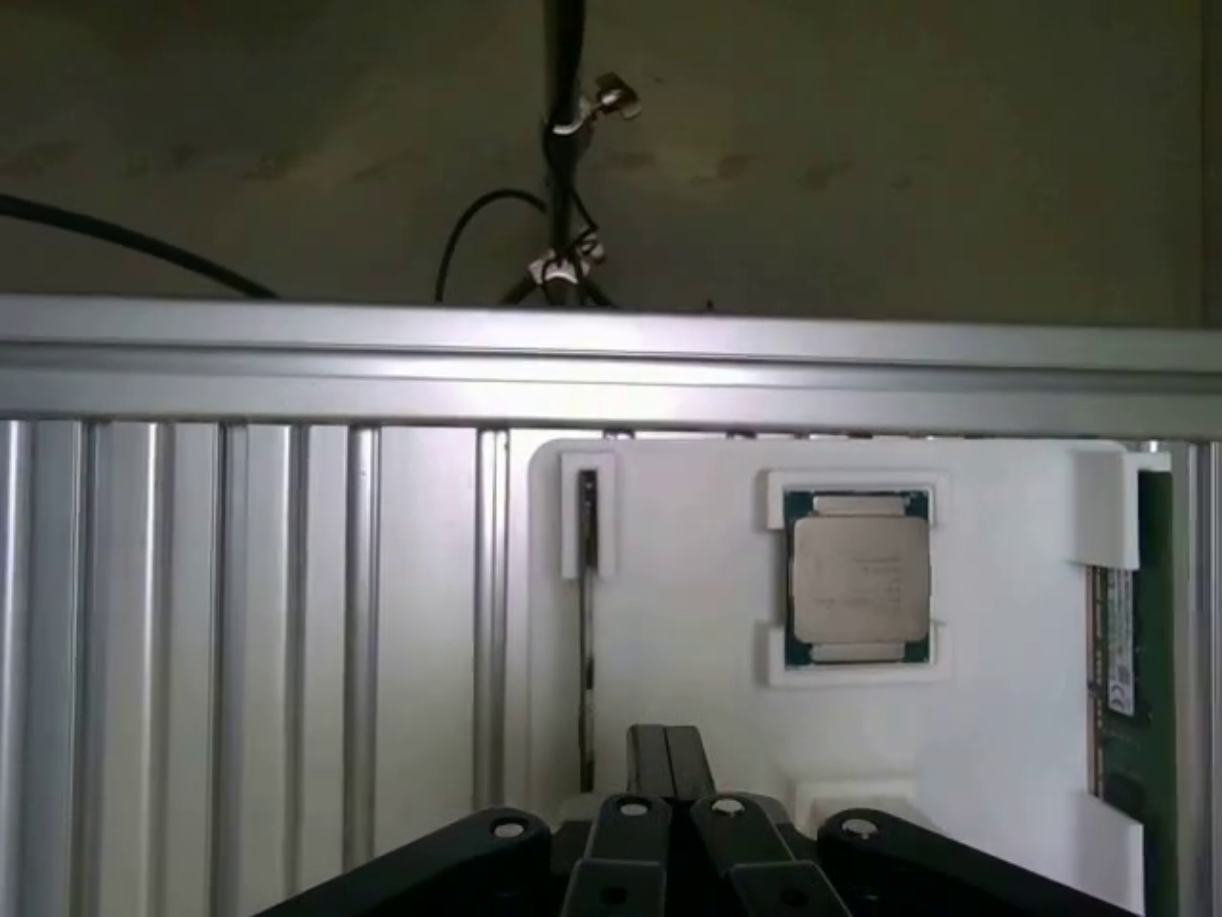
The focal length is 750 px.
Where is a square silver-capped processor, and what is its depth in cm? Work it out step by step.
Location: (860, 577)
Edges: (791, 579), (928, 579)
Span in the image = 928 - 791 = 137 px
Physical span ≈ 4.2 cm
Depth = focal length * physical span / span in the image = 750 * 4.2 / 137 = 23.0 cm
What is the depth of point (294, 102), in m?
1.099
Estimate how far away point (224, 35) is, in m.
1.098
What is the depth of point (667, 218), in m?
1.127
